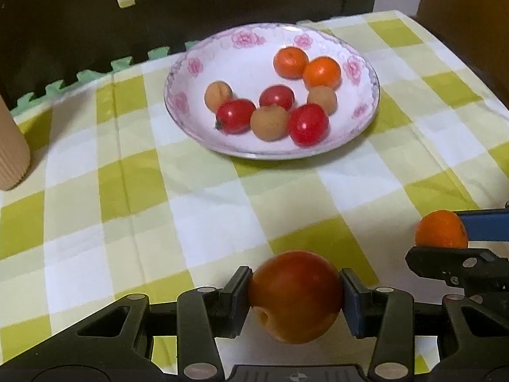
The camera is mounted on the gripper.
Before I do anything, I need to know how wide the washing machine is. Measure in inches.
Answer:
The camera can't see the washing machine from here.
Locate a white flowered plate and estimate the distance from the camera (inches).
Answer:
<359, 112>, 10.1 inches
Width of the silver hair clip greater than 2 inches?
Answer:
This image doesn't seem to have a silver hair clip in it.
